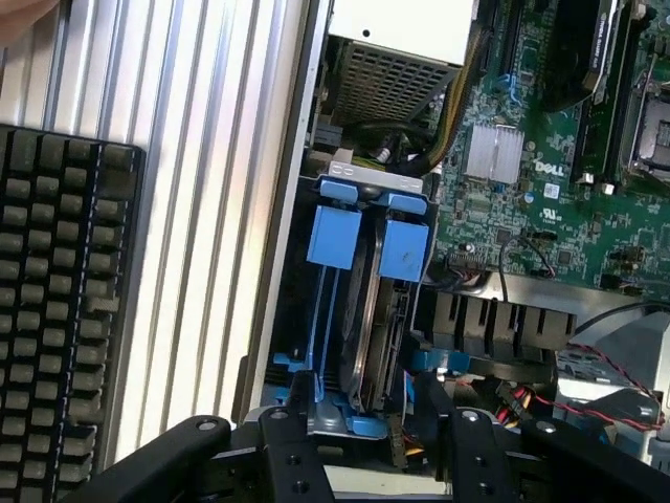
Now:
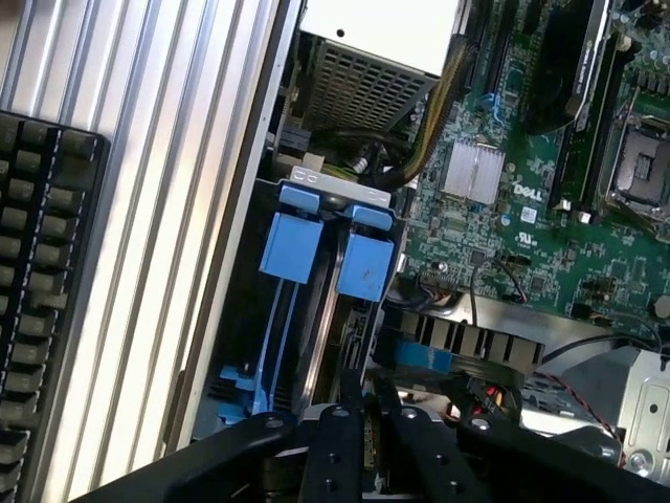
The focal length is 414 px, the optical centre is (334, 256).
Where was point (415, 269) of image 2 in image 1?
[443, 252]
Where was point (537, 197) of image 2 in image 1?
[559, 173]
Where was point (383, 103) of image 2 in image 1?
[406, 94]
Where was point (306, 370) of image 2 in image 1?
[354, 351]
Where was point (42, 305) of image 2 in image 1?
[97, 309]
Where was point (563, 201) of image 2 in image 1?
[586, 175]
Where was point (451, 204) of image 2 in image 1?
[474, 186]
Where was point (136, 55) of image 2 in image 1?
[163, 67]
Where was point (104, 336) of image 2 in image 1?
[154, 335]
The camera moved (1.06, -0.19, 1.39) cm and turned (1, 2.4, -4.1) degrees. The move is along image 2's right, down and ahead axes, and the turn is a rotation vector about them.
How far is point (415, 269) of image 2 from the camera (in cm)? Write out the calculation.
Same point in image 1: (443, 252)
Lens distortion: small
Corrected for the turn = (443, 252) rotated by (-1, -2.4, 4.1) degrees = (424, 266)
Disparity in x = 424 - 415 = 9 px, too small to triangulate
Depth ~ 32.8 cm
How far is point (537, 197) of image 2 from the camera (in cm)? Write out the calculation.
Same point in image 1: (559, 173)
Lens distortion: small
Corrected for the turn = (559, 173) rotated by (-1, -2.4, 4.1) degrees = (541, 197)
Disparity in x = 541 - 537 = 4 px, too small to triangulate
Depth ~ 34.3 cm
